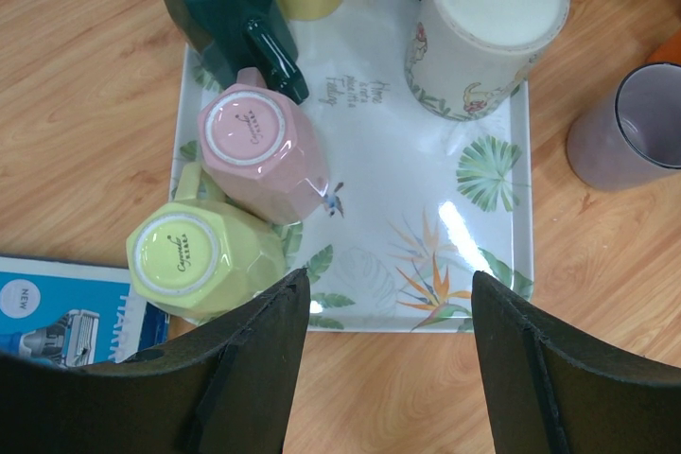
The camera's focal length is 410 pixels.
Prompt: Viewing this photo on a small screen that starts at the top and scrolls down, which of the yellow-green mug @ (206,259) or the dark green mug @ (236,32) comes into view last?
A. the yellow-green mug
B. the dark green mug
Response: A. the yellow-green mug

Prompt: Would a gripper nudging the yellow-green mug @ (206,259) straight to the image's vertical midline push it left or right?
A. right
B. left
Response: A. right

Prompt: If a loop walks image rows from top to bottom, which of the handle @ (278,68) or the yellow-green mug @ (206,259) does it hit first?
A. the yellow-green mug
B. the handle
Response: B. the handle

